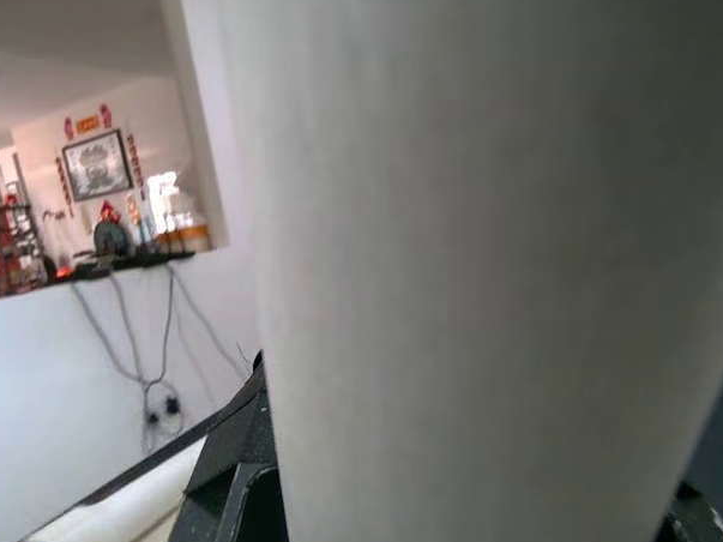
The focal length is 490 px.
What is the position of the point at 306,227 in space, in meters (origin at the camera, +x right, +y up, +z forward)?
(-0.006, 0.004, 0.050)

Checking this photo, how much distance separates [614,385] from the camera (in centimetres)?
4.9

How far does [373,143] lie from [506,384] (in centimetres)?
2.7

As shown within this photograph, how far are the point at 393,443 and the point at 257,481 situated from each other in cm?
2.3

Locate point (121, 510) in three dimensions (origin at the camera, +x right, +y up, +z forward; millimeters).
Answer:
(-180, -180, 369)

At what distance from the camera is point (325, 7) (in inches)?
1.72

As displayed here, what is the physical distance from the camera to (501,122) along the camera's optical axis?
0.043m

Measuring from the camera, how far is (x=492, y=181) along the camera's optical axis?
44 mm

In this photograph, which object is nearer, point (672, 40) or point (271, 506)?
point (672, 40)

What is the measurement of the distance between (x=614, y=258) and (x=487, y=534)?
0.035 metres

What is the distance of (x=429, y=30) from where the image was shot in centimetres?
4.1

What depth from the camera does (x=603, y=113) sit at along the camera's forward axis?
1.64 inches

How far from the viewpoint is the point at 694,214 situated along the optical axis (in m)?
0.045

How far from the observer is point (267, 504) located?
0.065 metres

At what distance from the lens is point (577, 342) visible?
4.7cm

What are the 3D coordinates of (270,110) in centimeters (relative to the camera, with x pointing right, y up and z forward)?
(-0.9, 1.6, 4.9)

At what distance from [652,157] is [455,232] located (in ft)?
0.062

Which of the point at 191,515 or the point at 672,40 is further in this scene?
the point at 191,515

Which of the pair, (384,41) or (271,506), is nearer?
(384,41)
